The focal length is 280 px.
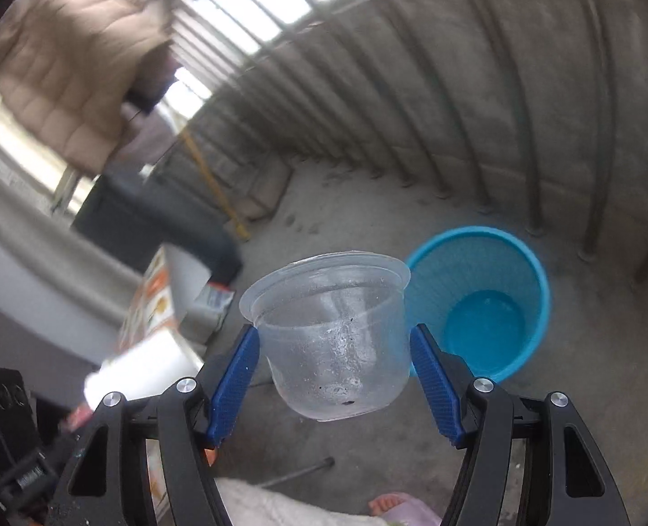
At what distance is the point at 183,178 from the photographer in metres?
1.38

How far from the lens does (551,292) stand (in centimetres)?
42.7

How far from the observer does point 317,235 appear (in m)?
0.98

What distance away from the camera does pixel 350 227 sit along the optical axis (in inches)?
35.15

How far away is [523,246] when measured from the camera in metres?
0.34

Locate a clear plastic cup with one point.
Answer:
[330,334]

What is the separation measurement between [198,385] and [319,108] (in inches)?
35.53

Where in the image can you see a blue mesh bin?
[478, 298]

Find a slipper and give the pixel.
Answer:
(400,509)

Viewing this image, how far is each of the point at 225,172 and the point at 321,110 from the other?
34.58 inches

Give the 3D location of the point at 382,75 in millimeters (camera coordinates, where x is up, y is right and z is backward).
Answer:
(432, 129, -525)

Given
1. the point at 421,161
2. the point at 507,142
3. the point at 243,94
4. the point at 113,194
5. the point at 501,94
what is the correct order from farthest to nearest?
1. the point at 243,94
2. the point at 113,194
3. the point at 421,161
4. the point at 507,142
5. the point at 501,94

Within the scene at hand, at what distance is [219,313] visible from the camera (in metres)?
1.11

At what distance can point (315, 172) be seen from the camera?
1197mm

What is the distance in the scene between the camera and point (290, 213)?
3.834 ft

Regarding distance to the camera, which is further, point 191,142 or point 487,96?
point 191,142

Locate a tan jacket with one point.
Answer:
[68, 69]

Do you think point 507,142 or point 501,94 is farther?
point 507,142

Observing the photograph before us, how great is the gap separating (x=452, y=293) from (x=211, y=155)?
4.689 ft

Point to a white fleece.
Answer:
(293, 519)

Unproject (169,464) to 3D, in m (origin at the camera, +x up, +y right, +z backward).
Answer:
(-0.049, -0.038, -0.046)

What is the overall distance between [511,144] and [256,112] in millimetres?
1105
